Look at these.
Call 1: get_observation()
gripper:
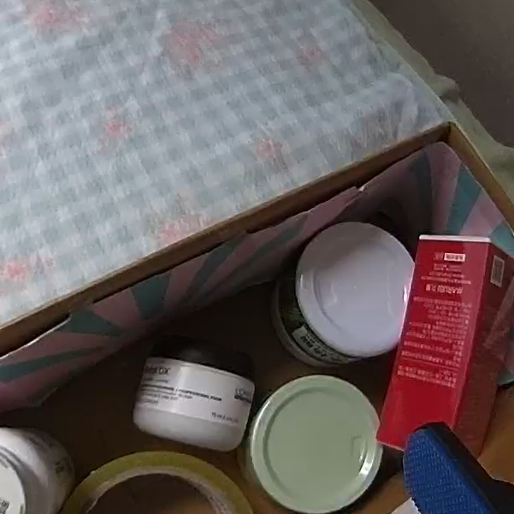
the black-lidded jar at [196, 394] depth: 23 cm
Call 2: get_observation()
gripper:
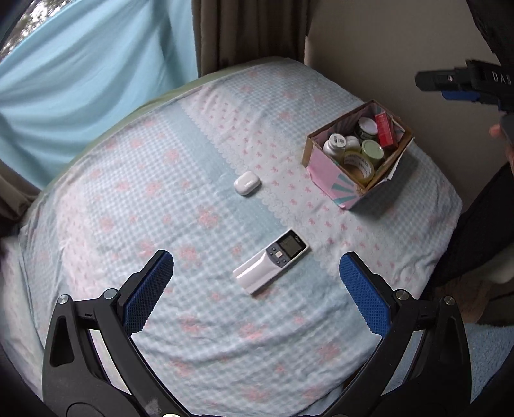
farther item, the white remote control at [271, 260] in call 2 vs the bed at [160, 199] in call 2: The bed
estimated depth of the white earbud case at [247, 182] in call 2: 45 cm
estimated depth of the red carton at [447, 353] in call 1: 22 cm
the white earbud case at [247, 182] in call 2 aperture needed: 6 cm
